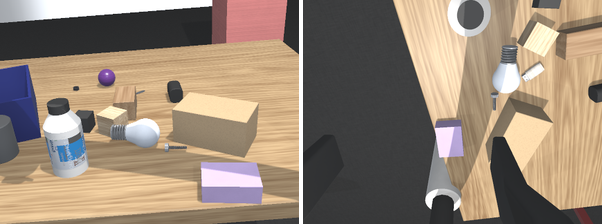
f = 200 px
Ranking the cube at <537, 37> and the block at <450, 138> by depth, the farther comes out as the block.
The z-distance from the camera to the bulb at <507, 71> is 32.8 centimeters.
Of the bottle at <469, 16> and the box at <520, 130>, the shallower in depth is the bottle.
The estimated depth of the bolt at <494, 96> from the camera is 37.8 centimeters.
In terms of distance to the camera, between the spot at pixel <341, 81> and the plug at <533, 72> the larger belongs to the spot at pixel <341, 81>.
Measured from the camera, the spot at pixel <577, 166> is 46.8 centimeters away.
